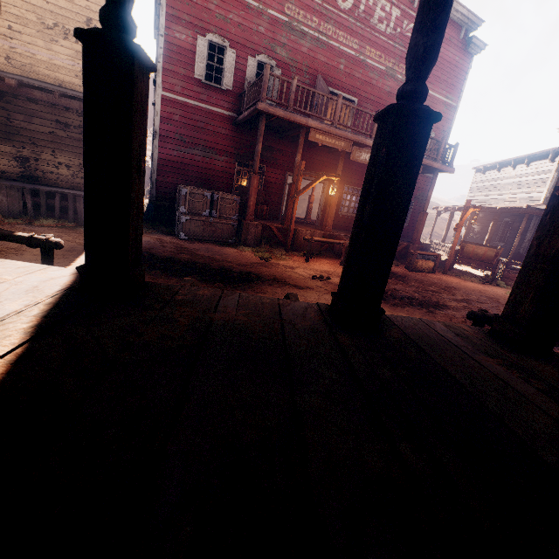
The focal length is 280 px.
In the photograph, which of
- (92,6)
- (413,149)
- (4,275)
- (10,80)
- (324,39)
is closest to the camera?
(413,149)

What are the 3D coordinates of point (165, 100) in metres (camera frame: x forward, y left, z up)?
(10.71, 4.37, 6.84)

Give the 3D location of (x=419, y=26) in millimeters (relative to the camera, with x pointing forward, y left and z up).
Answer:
(1840, -923, 1664)

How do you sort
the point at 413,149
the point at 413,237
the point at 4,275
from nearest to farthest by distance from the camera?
the point at 413,149 → the point at 4,275 → the point at 413,237

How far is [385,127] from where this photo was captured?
78.3 inches

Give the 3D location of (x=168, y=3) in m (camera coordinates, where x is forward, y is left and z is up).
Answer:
(9.86, 3.93, 9.72)

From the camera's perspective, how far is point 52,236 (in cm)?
380

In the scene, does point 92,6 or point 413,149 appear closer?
point 413,149

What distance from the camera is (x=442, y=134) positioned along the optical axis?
1659 centimetres

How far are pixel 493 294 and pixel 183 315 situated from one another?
39.4 feet

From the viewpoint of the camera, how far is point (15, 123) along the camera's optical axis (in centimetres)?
918

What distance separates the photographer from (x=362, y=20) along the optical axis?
12.7m

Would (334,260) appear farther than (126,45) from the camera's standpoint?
Yes

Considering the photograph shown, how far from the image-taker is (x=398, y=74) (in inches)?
562

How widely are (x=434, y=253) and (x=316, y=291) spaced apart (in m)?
8.41

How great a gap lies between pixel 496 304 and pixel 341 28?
43.2 feet

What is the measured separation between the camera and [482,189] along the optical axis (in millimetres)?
21000

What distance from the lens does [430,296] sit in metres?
8.23

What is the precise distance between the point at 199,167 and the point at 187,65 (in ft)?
11.8

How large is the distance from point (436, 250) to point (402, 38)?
1479 cm

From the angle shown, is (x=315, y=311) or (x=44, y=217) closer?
(x=315, y=311)

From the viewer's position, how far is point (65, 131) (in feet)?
32.0

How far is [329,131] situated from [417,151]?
376 inches
